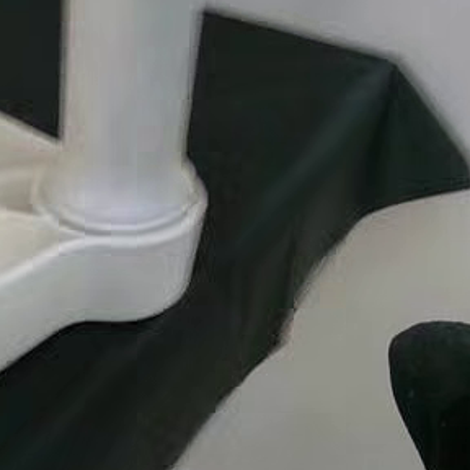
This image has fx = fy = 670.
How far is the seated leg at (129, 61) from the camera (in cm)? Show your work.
Actual size ≈ 4.0 cm
Endpoints: (66, 59), (193, 64)
Apparent size = sqrt((193 - 66)^2 + (64 - 59)^2) = 127 px
Distance from the camera = focal length * actual size / apparent size = 670 * 4.0 / 127 = 21.1 cm
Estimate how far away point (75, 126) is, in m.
0.211
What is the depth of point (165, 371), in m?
0.251
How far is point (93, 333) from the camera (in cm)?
24.0
